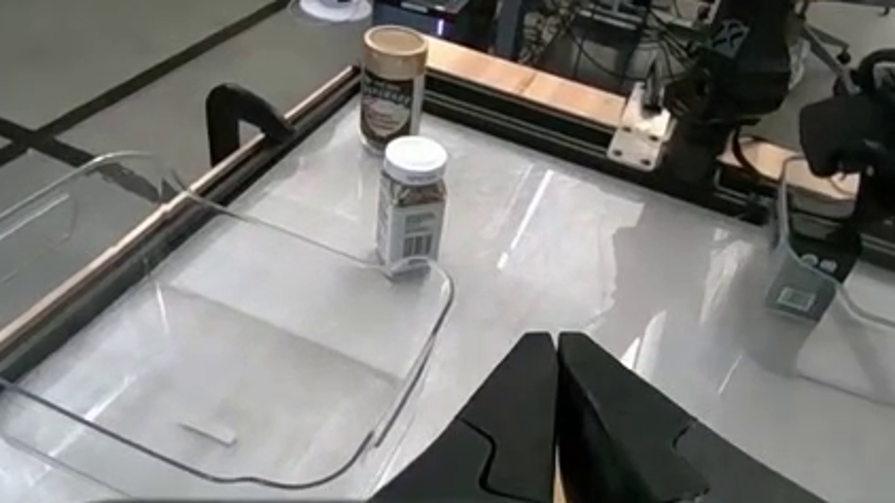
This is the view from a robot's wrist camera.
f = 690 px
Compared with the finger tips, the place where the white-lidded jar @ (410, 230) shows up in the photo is higher.
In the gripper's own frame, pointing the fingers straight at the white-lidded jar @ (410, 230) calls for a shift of 3.0 in to the left and 4.4 in down.
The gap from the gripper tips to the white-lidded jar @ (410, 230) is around 16.7 in.
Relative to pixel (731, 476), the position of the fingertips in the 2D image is higher.
